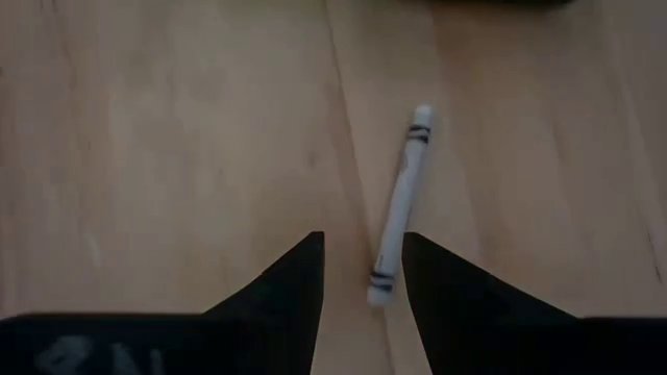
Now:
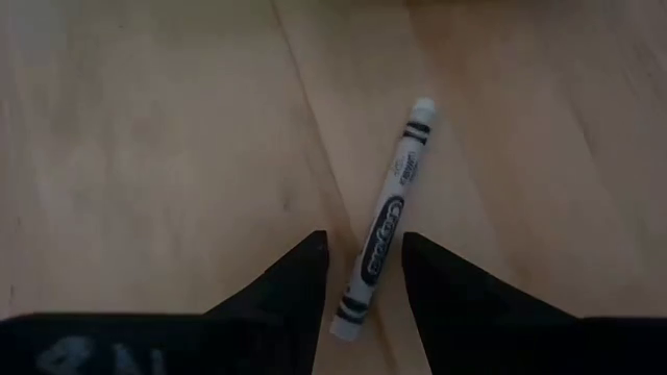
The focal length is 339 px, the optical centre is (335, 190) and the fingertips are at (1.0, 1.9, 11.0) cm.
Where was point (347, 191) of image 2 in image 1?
[365, 172]
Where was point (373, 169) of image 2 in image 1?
[387, 156]
